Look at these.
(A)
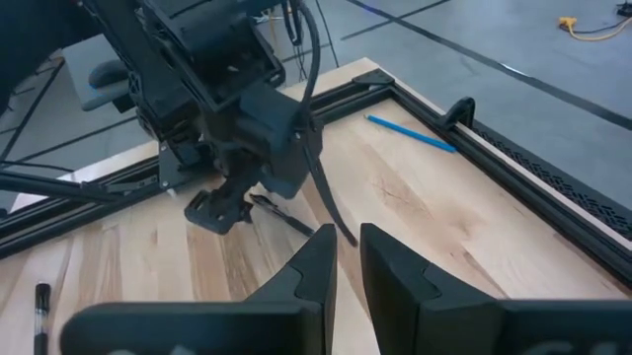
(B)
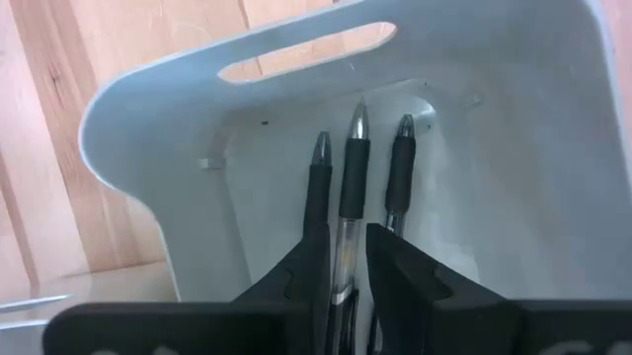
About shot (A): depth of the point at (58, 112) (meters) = 2.971
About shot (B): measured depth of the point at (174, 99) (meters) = 0.110
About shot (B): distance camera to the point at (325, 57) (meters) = 0.163
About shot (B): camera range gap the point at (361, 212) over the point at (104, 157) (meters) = 0.059
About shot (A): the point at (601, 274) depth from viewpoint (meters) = 0.308
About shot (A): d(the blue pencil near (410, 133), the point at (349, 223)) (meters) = 0.190
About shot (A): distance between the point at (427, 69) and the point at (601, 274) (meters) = 2.229
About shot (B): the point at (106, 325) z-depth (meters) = 0.036
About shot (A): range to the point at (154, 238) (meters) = 0.464
